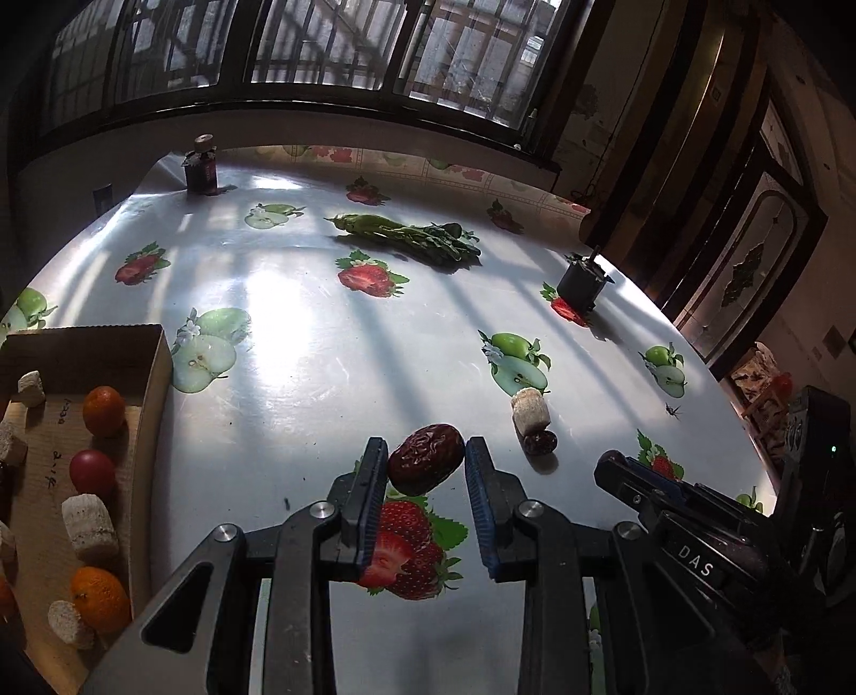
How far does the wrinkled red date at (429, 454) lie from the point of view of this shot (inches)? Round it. Roughly 4 in from the viewpoint.
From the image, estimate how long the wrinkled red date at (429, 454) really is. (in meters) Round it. Maybe 0.03 m.
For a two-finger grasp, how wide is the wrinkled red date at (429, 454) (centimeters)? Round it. I'd estimate 2 cm.
